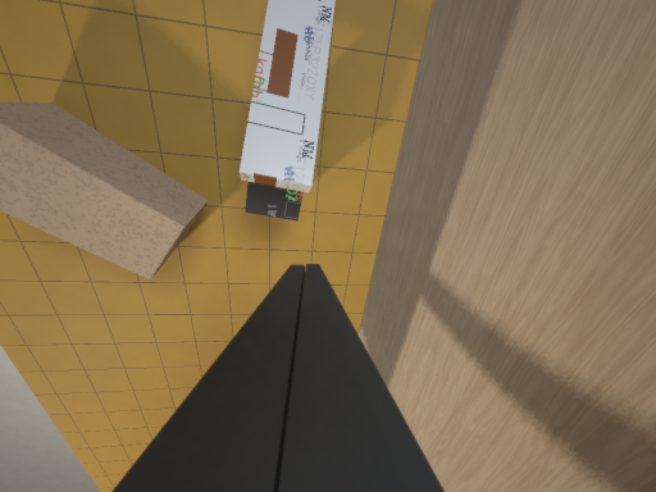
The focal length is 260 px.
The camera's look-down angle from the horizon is 61°.
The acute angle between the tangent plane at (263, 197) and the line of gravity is 90°.
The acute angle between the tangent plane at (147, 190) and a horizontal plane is 90°.
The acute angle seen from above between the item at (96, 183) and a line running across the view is 40°.
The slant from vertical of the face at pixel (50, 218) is 90°.
